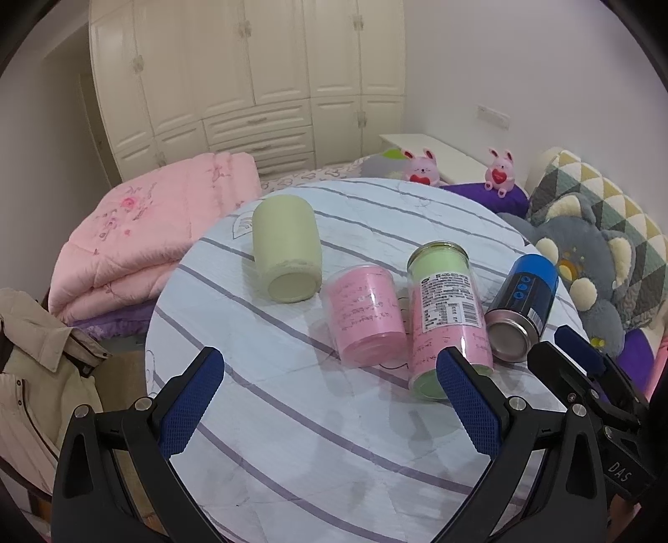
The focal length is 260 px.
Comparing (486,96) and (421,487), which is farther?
(486,96)

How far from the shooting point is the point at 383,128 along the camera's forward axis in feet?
6.046

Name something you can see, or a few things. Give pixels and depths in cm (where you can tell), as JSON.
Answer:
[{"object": "folded pink quilt", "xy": [155, 234], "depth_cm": 68.9}, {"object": "taller glass jar", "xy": [447, 318]}, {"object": "pale green cup", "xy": [286, 249], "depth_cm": 24.4}, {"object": "round table", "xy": [292, 439], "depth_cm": 16.9}, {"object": "beige jacket", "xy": [38, 376]}, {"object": "small pink-filled clear cup", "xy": [365, 315]}]

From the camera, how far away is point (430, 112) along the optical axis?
1.480 meters

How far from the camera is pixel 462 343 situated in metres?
0.153

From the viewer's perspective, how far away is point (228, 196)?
0.944 m

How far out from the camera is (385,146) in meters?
1.556

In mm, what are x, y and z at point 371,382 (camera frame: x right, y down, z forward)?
(36, 91, 203)

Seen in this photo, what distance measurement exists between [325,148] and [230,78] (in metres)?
0.934

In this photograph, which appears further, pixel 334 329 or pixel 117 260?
pixel 117 260

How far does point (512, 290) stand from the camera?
19.4 cm

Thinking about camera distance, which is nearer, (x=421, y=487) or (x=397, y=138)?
(x=421, y=487)

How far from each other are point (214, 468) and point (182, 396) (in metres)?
0.140

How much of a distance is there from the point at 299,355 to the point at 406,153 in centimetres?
63.1

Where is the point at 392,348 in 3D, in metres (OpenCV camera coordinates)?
(0.052, 0.059, 0.197)

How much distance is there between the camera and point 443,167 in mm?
1116

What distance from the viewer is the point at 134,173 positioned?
4.903ft

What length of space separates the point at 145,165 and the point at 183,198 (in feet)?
3.861
